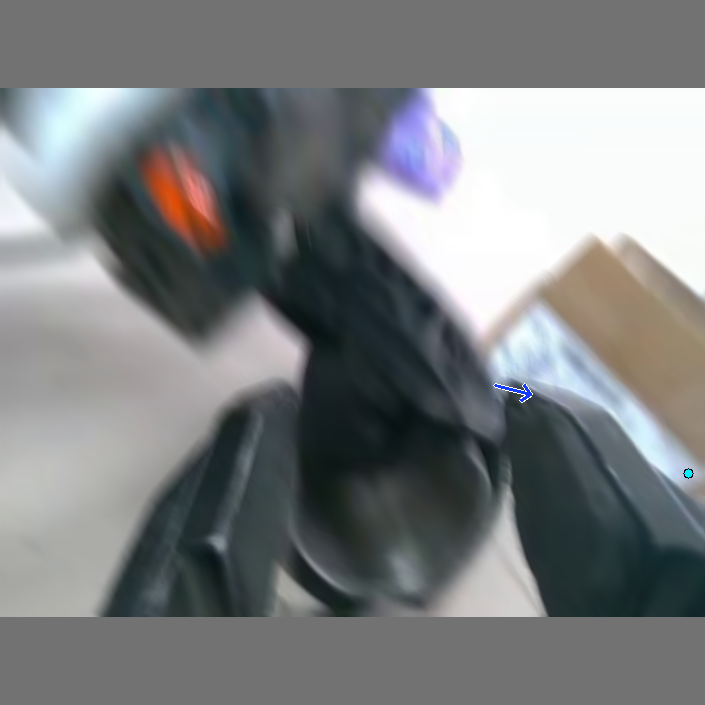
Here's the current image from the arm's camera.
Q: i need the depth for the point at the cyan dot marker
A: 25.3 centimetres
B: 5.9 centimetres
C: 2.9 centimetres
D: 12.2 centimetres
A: A
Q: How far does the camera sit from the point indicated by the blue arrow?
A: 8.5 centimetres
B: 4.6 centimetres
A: A
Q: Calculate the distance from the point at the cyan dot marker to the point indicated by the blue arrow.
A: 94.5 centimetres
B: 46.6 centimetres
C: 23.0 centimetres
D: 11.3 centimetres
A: C
